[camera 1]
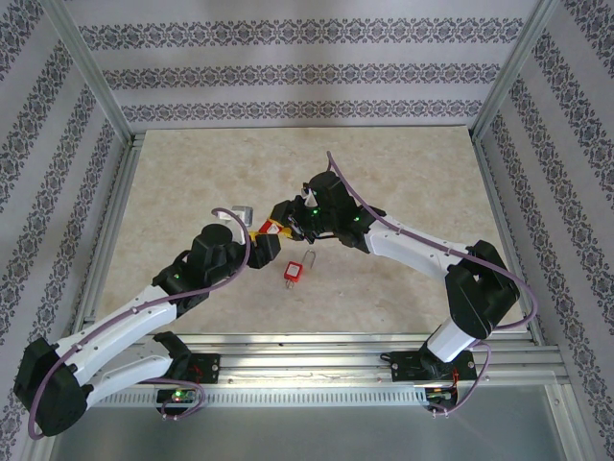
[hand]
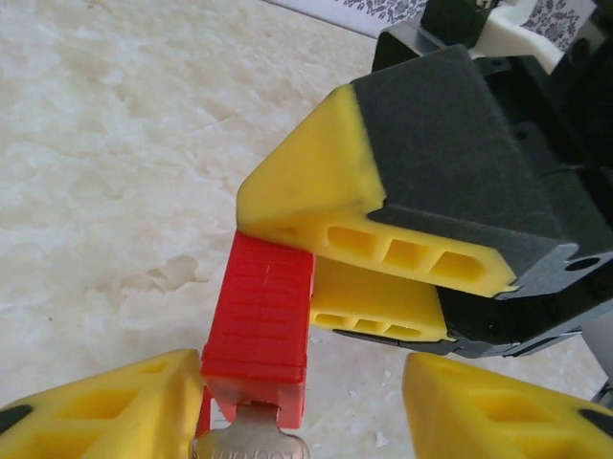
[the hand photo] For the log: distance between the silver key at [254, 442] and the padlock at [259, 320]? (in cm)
2.6cm.
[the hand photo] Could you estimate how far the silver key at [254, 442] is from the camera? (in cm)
7.8cm.
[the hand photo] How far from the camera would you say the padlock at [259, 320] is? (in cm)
7.6cm.
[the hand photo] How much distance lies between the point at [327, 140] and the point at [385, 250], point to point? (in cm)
2.7cm.
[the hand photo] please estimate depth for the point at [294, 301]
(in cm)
8.0cm.
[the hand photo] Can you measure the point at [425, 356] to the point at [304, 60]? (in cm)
54.9cm.
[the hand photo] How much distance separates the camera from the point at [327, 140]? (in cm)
8.2cm.
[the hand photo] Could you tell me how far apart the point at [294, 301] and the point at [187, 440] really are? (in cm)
3.8cm.
